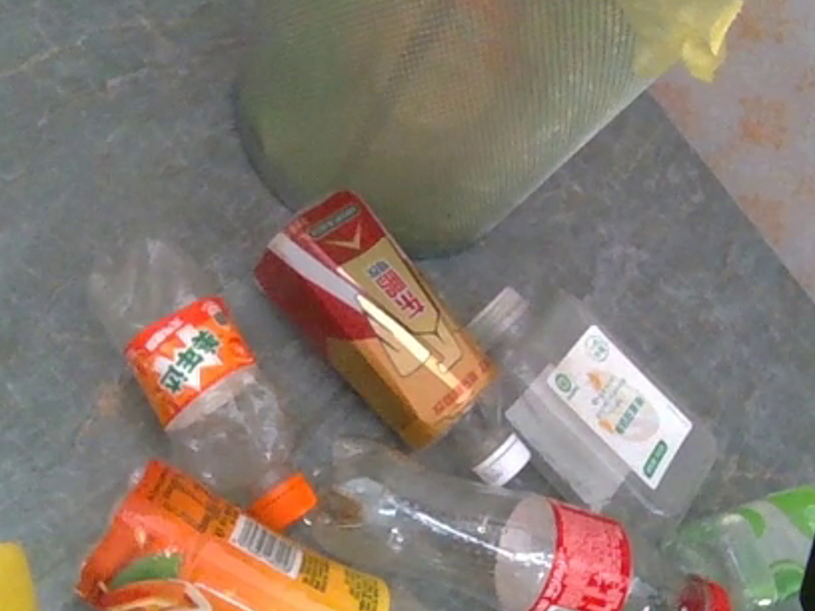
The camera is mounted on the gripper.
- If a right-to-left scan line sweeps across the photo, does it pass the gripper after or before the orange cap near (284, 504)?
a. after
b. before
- b
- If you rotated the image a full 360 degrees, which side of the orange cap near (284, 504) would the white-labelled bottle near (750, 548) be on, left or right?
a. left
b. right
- b
